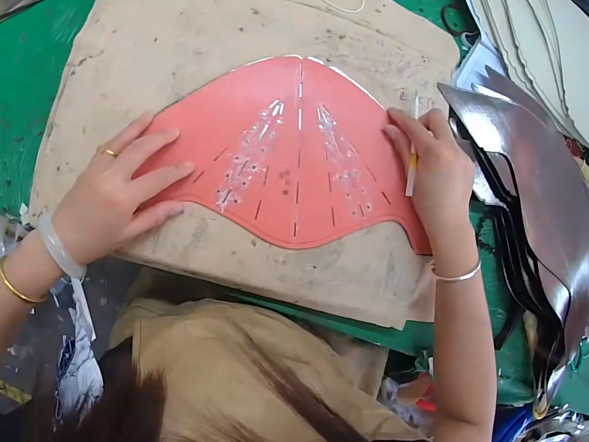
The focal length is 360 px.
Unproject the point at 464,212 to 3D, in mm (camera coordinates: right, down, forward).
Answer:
(167, -13, 316)

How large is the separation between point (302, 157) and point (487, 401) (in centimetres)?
30.7

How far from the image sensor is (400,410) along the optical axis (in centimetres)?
55.8

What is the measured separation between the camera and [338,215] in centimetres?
33.6

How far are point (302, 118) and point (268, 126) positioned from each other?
3.4 cm

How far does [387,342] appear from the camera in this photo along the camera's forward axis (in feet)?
1.22

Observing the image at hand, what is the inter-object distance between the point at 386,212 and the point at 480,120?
17.6 centimetres

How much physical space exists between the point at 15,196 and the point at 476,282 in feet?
1.58

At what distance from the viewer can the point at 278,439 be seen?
0.509 ft

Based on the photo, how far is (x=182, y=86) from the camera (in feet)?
1.01

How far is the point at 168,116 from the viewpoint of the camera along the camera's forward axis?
0.995ft

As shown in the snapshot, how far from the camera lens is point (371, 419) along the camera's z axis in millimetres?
188

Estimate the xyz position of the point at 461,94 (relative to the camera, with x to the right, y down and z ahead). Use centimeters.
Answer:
(20.4, -15.0, 36.9)

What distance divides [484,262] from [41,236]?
1.589 ft

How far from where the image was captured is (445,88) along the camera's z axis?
369mm

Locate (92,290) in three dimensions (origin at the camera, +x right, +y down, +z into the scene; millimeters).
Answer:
(-588, 198, 901)

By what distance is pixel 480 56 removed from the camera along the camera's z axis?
0.39m
